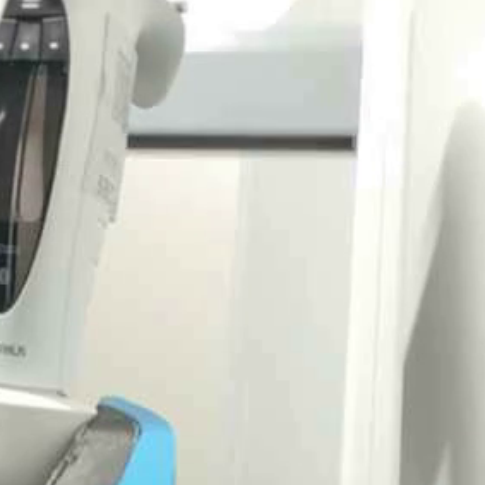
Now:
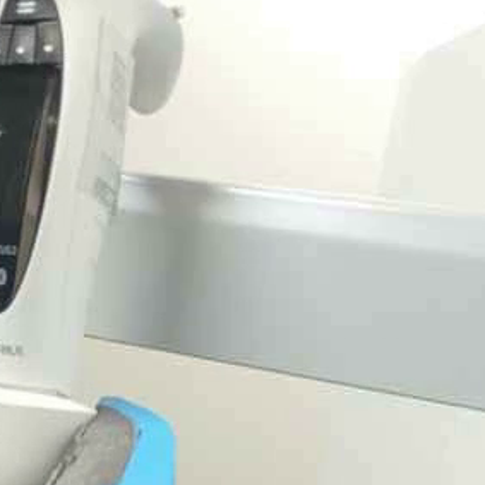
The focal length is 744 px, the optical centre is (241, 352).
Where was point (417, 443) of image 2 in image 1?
[290, 302]
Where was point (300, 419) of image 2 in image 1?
[200, 422]
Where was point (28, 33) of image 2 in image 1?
moved
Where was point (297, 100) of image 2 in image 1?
hidden
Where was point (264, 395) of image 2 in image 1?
[165, 405]
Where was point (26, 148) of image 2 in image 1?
moved
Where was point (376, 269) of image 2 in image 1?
[236, 62]
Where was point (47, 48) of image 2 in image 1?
moved
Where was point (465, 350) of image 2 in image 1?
[295, 103]
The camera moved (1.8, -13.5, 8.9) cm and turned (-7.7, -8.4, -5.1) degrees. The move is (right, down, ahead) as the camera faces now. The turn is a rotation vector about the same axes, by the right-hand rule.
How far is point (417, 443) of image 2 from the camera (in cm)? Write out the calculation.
In image 1: (290, 302)
Lens distortion: small
With the camera's turn undone = (290, 302) rotated by (7.7, 8.4, 5.1) degrees = (412, 208)
Disparity in y = 208 - 443 = -235 px
Pixels from centre = 208 - 352 = -144 px
Depth = (focal length · move down - pixels from centre · move ahead) / disparity = (744 · (-13.5) - (-144) · 8.9) / (-235) = (-10044 - (-1281.6)) / (-235) = -8762.4 / (-235) = 37.3 cm
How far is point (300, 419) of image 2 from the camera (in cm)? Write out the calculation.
In image 1: (200, 422)
Lens distortion: small
With the camera's turn undone = (200, 422) rotated by (7.7, 8.4, 5.1) degrees = (308, 323)
Disparity in y = 323 - 419 = -96 px
Pixels from centre = 323 - 352 = -29 px
Depth = (focal length · move down - pixels from centre · move ahead) / disparity = (744 · (-13.5) - (-29) · 8.9) / (-96) = (-10044 - (-258.1)) / (-96) = -9785.9 / (-96) = 101.9 cm
